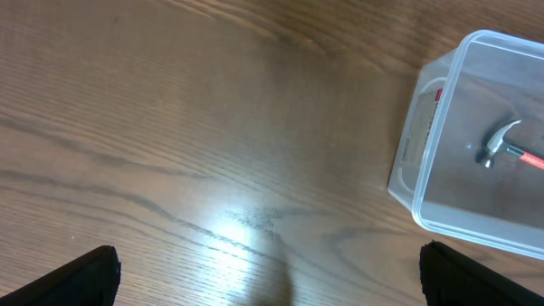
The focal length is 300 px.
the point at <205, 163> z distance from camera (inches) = 14
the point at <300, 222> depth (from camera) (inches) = 14
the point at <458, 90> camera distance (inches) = 14
